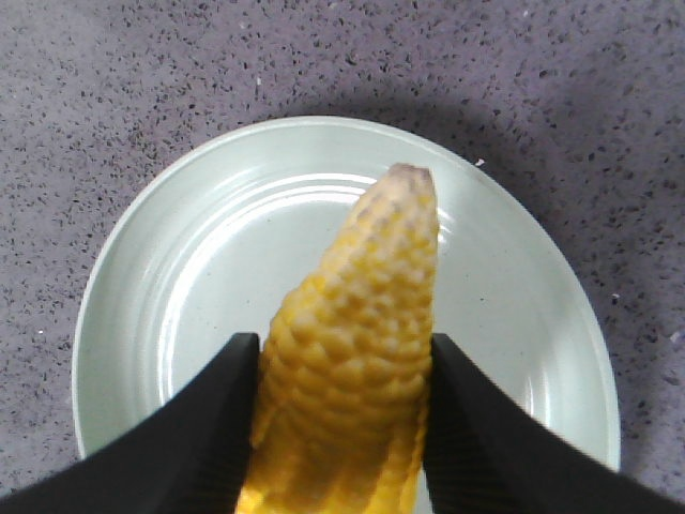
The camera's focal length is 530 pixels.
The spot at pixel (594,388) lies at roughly 15.1 centimetres from the camera.
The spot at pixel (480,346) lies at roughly 17.6 centimetres from the camera.
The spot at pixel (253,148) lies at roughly 19.0 centimetres from the camera.
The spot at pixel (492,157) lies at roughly 18.4 centimetres from the camera.
